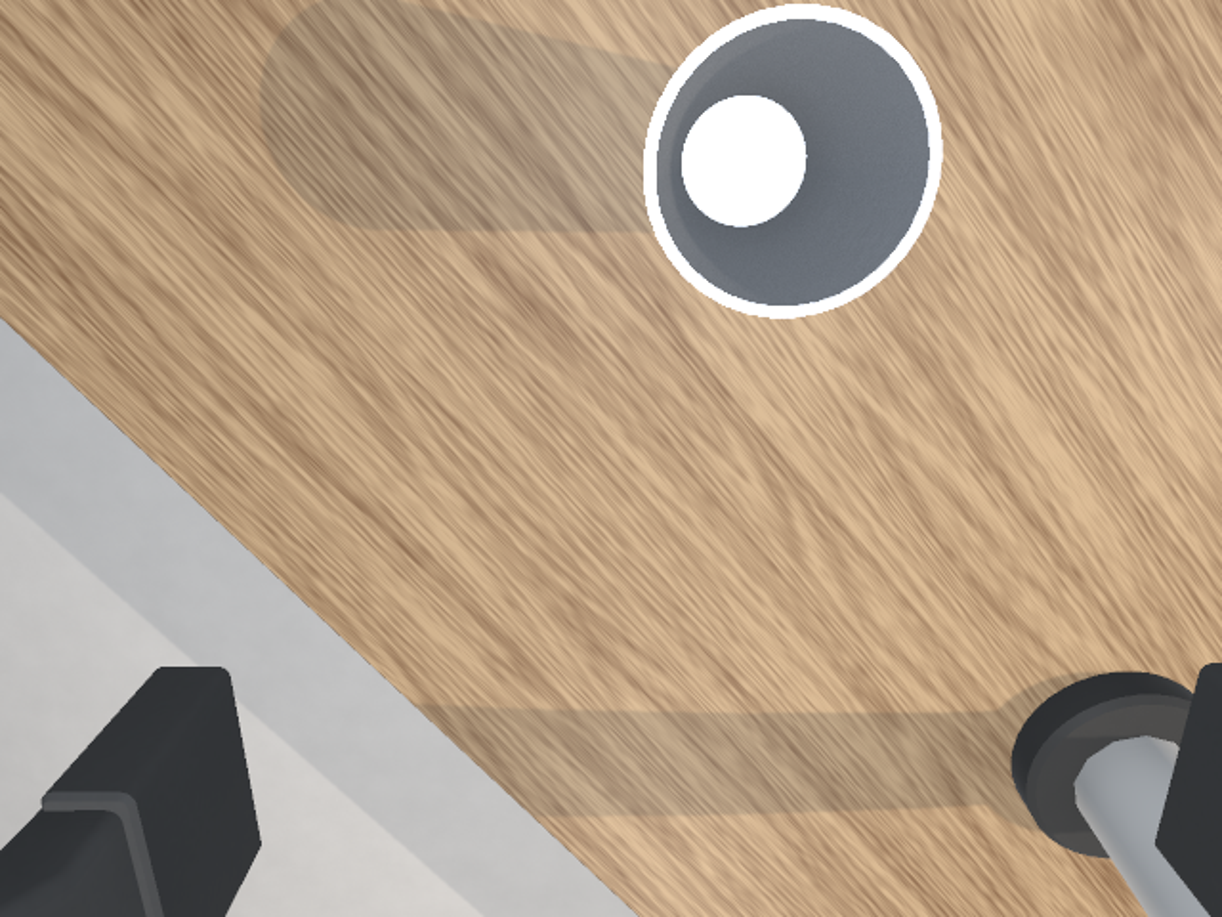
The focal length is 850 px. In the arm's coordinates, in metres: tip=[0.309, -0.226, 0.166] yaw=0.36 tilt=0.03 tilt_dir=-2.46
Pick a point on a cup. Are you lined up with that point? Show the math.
Cup: at (793, 161)
Spot straight below the gripper: (663, 322)
Error right in the picture ~ 0.046 m
Error up in the picture ~ 0.059 m
Picture right, in the arm's axes = (cos(yaw), sin(yaw)) = (cos(0.36), sin(0.36)) = (0.936, 0.352)
Picture up, in the arm's axes = (-sin(yaw), cos(yaw)) = (-0.352, 0.936)
Move = error right * picture right + error up * picture up = 0.046 * (0.936, 0.352) + 0.059 * (-0.352, 0.936) = (0.022, 0.071) m
Target = tip + move = (0.309, -0.226) + (0.022, 0.071) = (0.331, -0.155) m
Distance to move = sqrt(0.022**2 + 0.071**2) = 0.074 m
Lined up (within 0.02 m)? 0.074 >= 0.02, so no
